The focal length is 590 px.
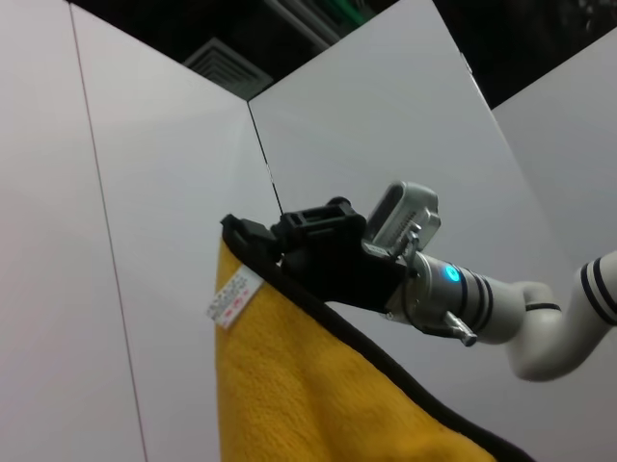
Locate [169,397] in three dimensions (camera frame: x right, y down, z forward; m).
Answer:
(-0.135, 0.167, 0.599)

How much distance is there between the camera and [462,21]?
289.6cm

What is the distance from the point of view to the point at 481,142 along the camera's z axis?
2.723ft

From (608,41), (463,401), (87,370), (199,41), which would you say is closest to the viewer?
(87,370)

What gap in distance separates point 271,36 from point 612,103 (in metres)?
1.580

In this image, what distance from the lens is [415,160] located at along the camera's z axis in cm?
87.5

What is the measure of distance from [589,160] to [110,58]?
0.971 m

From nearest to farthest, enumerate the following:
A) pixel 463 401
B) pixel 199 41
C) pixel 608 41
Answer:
1. pixel 463 401
2. pixel 608 41
3. pixel 199 41

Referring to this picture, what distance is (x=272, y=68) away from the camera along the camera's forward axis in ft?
8.736

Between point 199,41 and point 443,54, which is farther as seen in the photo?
point 199,41

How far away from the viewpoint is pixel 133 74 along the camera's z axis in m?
0.846

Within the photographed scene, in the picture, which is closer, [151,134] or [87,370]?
[87,370]

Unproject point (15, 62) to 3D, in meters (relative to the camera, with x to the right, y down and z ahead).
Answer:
(-0.323, -0.194, 0.669)

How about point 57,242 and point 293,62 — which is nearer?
point 57,242

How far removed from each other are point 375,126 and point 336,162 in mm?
83

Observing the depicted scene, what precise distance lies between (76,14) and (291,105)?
0.378 metres

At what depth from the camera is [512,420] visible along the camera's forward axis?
29.61 inches

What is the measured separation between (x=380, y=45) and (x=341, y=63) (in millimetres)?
73

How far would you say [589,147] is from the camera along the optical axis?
49.42 inches

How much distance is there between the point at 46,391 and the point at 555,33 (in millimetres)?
2742

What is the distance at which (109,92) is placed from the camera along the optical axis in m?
0.779

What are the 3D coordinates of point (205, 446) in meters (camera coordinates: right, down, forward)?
(-0.098, 0.218, 0.606)

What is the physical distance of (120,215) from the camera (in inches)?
26.53
